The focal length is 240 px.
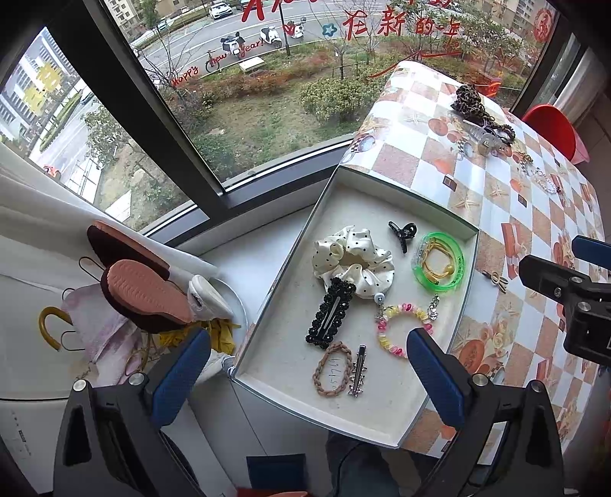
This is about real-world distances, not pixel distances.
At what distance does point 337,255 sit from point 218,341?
716 mm

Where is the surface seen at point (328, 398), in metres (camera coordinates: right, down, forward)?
(0.024, 0.163, 0.246)

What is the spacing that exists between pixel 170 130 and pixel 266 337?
0.482 m

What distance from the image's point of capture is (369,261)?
10.37 inches

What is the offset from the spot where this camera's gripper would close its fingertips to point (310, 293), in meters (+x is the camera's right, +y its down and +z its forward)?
(0.003, 0.004, 0.151)

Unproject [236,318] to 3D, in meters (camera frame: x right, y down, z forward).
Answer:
(-0.269, 0.213, 0.836)

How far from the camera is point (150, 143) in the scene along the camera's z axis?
386 millimetres

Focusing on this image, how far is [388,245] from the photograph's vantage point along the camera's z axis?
289 mm

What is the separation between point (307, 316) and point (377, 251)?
0.113 m

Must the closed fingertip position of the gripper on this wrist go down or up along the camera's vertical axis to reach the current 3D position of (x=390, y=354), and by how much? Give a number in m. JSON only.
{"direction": "down", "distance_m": 0.076}

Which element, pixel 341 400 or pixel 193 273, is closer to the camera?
pixel 341 400

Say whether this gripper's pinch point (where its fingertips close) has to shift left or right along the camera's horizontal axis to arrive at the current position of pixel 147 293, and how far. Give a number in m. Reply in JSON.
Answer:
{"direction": "left", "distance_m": 0.281}

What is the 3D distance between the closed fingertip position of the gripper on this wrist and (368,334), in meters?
0.158

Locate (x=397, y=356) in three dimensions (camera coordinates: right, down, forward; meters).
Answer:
(0.107, 0.113, 0.252)

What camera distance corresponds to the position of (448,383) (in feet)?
0.216

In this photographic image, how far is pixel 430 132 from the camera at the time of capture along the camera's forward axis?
1.115 ft

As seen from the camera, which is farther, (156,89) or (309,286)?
(156,89)

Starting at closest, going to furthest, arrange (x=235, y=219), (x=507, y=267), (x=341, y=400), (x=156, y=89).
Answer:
(x=341, y=400), (x=507, y=267), (x=156, y=89), (x=235, y=219)

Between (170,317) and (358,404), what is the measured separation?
0.375 meters

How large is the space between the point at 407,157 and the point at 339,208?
15.1cm

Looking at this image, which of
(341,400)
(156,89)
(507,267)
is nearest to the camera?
(341,400)

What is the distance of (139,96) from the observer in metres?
0.278

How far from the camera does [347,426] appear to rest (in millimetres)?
226

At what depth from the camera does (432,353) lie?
0.275 feet

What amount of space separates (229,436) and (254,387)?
0.780m

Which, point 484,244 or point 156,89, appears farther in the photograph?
point 156,89

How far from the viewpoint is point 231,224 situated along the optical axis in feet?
2.742
